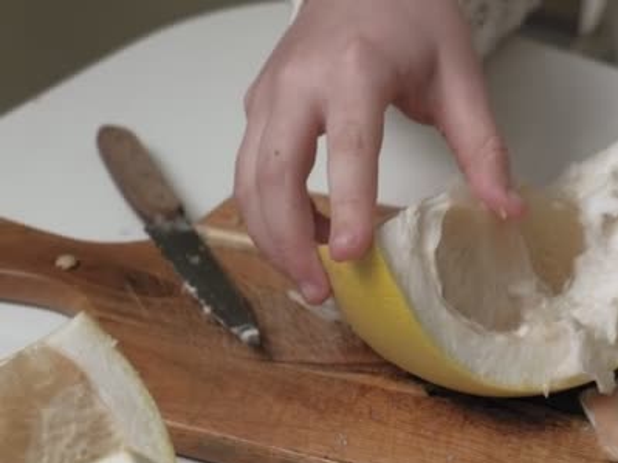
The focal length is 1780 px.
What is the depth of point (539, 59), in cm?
86.1
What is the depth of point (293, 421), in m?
0.629
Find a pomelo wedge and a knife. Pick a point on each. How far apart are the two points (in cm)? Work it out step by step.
Pomelo wedge: pixel (547, 267), depth ≈ 67.5 cm
Knife: pixel (174, 231), depth ≈ 71.1 cm
Gap across the image ≈ 14.8 cm
Depth gap = 71.1 - 67.5 = 3.6 cm
Straight-line distance = sqrt(gap across the image^2 + depth gap^2) = sqrt(14.8^2 + 3.6^2) = 15.2 cm
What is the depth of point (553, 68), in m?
0.852
